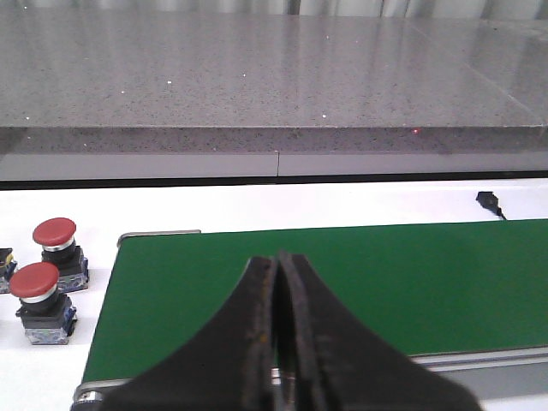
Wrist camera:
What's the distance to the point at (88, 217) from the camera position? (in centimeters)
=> The depth is 54.3 centimeters.
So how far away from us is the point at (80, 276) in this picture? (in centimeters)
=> I'd estimate 43.5 centimeters.
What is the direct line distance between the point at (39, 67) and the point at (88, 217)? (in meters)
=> ~0.319 meters
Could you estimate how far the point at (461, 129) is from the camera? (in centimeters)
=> Roughly 58.8 centimeters.
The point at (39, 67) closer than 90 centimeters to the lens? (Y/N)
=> Y
